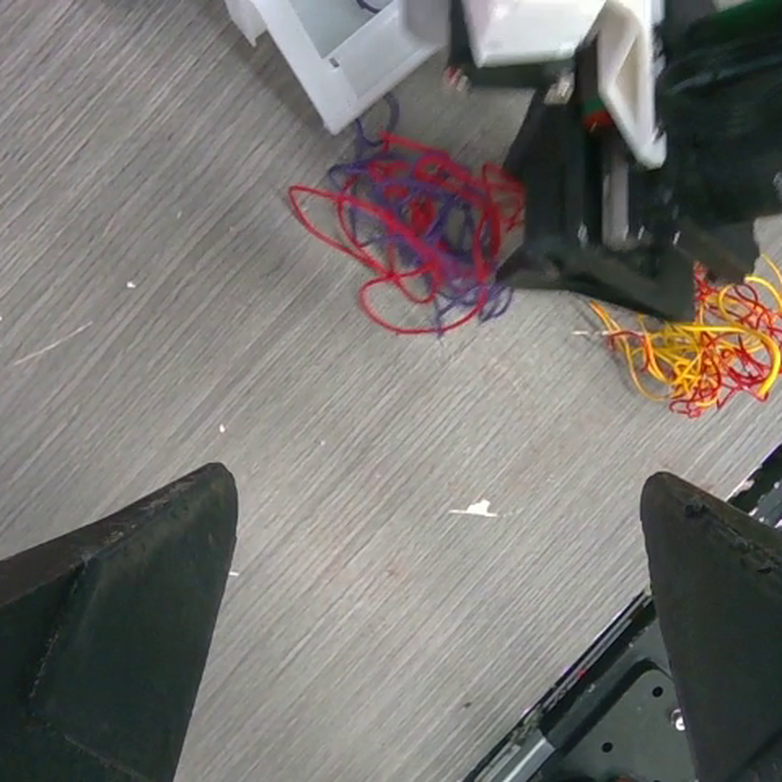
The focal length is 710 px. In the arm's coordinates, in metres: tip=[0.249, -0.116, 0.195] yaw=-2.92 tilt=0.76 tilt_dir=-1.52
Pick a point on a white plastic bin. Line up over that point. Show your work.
White plastic bin: pixel (349, 48)
Where the gripper would land: (378, 383)
Error right in the image ≈ -0.013 m
Error up in the image ≈ 0.130 m
Image right, in the arm's axes = (cos(yaw), sin(yaw)) = (cos(-2.92), sin(-2.92)) = (-0.976, -0.220)
Image up, in the arm's axes = (-sin(yaw), cos(yaw)) = (0.220, -0.976)
Move = error right · image right + error up · image up = -0.013 · (-0.976, -0.220) + 0.130 · (0.220, -0.976) = (0.041, -0.124) m
Goal = tip + move = (0.249, -0.116) + (0.041, -0.124) = (0.290, -0.240) m
Length of the move = √(0.041² + (-0.124)²) = 0.131 m
Lined up already (within 0.02 m)? 0.131 ≥ 0.02, so no
